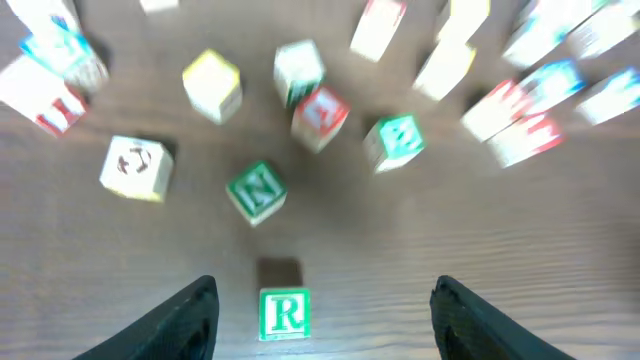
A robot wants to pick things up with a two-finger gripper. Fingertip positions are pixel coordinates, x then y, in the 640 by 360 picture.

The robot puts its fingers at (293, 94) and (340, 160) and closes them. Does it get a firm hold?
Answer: No

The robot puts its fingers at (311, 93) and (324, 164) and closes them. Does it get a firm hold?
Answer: No

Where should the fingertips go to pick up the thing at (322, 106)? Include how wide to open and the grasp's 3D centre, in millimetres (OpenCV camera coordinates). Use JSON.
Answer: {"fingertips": [[288, 160], [341, 95]], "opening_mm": 73, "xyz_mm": [-4, -42, 258]}

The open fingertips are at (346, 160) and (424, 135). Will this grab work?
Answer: Yes

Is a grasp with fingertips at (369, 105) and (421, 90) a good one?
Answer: No

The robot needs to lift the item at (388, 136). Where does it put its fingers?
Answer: [[376, 113], [400, 185]]

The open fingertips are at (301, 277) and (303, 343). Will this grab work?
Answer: Yes

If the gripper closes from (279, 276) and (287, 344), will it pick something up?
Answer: Yes

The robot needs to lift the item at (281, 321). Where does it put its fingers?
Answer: [[243, 312], [320, 309]]

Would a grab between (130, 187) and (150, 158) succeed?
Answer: No

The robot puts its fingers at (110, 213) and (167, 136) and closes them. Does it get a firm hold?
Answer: Yes

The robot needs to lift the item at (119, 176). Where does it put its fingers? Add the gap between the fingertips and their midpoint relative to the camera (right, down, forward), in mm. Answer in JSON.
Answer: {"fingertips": [[125, 221], [160, 131]], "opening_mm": 67, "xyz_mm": [-124, -4, 225]}

